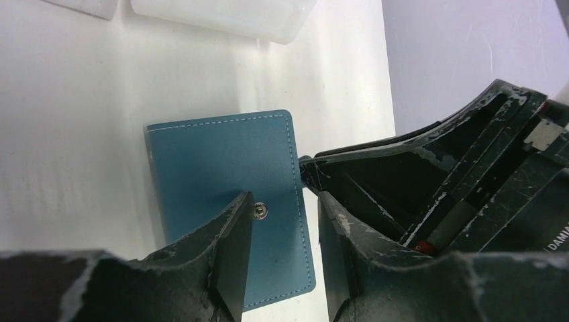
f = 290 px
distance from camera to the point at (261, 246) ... 155 millimeters
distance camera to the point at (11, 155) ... 108 millimeters
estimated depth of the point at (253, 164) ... 156 millimeters
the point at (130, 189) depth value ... 143 millimeters
